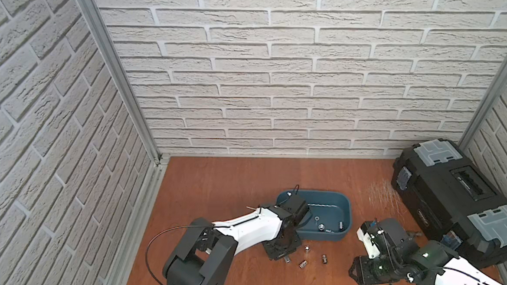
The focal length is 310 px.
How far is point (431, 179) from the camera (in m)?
0.946
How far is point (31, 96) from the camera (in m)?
0.655
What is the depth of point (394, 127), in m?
1.167
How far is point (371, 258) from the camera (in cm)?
73.0
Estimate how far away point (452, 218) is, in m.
0.862
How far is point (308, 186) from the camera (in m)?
1.149
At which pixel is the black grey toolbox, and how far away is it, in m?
(437, 181), 0.945 m
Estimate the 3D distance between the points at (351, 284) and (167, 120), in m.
0.847
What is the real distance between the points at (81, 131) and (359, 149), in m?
0.921
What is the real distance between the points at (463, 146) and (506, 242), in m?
0.495
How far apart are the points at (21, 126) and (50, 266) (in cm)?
31.7
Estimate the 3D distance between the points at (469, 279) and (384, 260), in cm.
19.2
